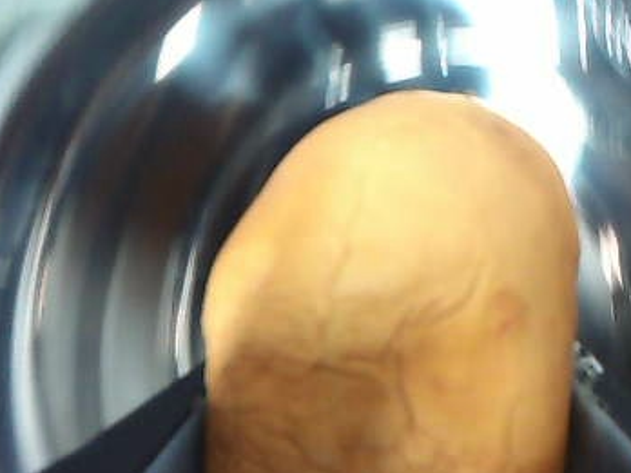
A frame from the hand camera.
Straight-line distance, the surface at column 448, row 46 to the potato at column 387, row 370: 181 mm.
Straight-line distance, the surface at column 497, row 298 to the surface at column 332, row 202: 23 mm.
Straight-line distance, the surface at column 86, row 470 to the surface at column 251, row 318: 24 mm.
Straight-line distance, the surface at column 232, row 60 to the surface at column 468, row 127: 171 mm.
